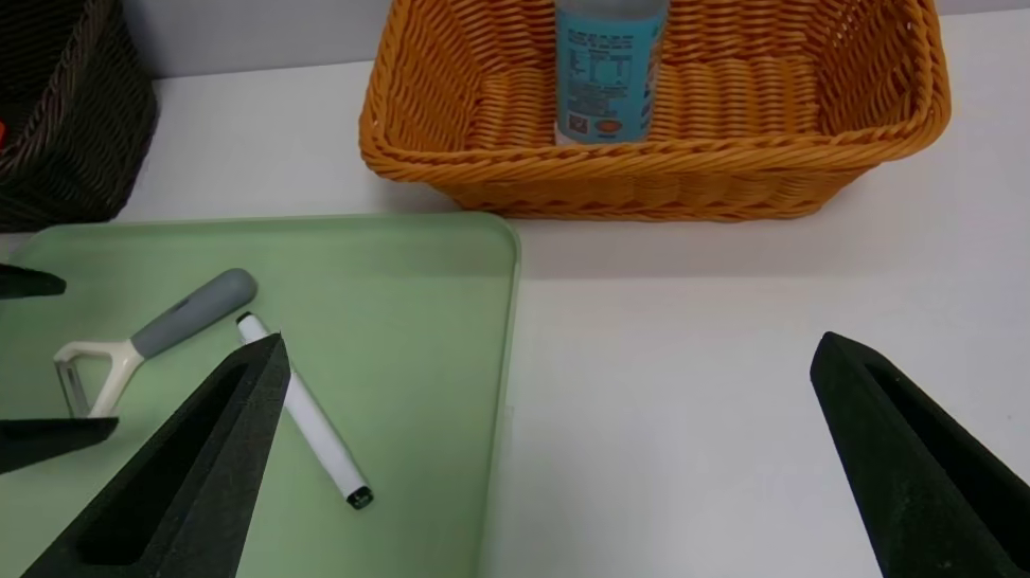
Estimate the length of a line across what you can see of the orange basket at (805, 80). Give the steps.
Real span ≈ 29.4 cm
Opposite edges: (363, 110), (949, 110)
Span in the image = 949 - 363 = 586 px
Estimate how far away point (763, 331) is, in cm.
37.7
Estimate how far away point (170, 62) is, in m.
0.571
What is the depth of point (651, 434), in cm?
36.3
